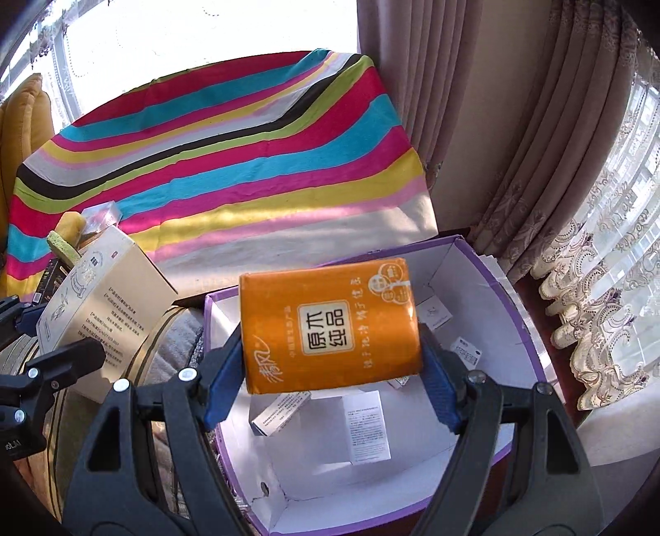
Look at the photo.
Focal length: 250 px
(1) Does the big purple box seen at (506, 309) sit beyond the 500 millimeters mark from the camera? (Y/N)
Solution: N
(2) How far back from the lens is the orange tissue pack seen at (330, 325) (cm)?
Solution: 9.4
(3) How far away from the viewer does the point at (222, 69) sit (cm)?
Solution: 48.4
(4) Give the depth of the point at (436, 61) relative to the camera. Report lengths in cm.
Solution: 38.2
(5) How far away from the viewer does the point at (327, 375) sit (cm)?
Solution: 9.0
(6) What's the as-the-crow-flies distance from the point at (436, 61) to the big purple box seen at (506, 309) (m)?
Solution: 0.493
